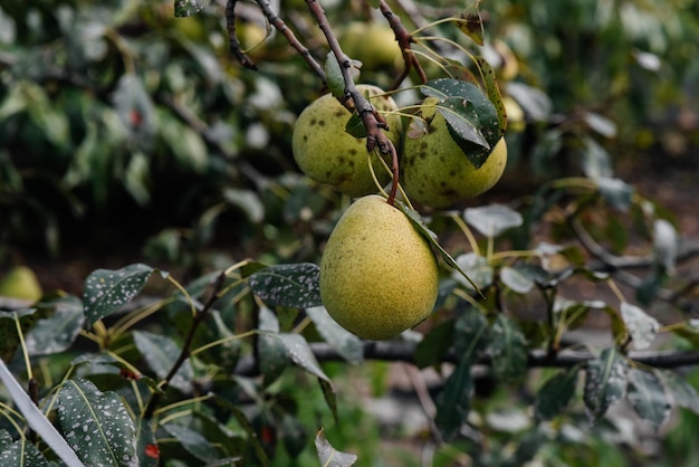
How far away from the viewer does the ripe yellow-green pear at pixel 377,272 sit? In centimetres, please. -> 73.5 cm
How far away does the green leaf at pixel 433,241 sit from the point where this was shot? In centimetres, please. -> 74.4 cm
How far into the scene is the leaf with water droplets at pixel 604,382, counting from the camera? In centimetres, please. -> 95.2 cm
